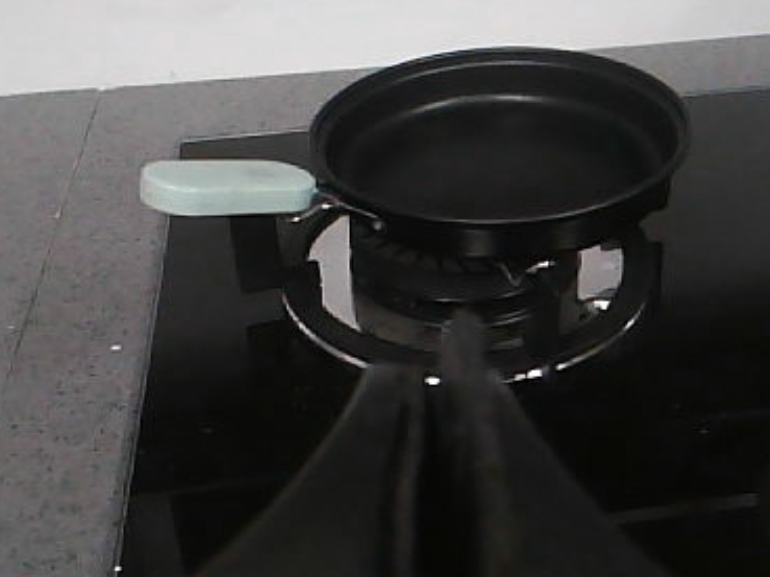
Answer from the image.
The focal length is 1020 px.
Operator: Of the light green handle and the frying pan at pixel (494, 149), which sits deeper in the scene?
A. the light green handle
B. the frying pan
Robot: B. the frying pan
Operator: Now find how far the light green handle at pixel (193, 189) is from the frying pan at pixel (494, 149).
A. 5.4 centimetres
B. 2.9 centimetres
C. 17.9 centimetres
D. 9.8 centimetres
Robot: C. 17.9 centimetres
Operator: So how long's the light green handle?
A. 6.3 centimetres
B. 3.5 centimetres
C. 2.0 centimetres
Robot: A. 6.3 centimetres
